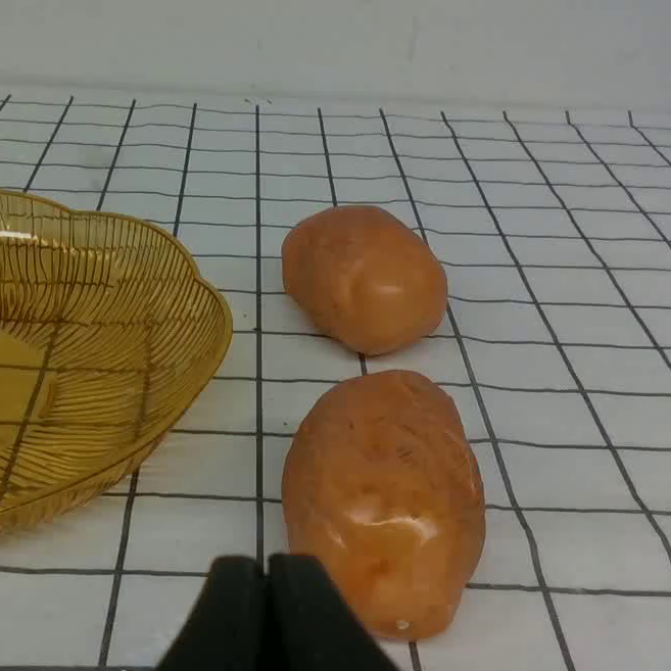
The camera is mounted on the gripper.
Confirm or deny: the potato at <382, 486> is wider than 8.4 centimeters. (Y/N) Answer: N
depth from camera for the potato at <382, 486>
Round it. Answer: Approx. 28 centimeters
how big is the potato at <382, 486> lengthwise
Round it. Answer: Approx. 9 centimeters
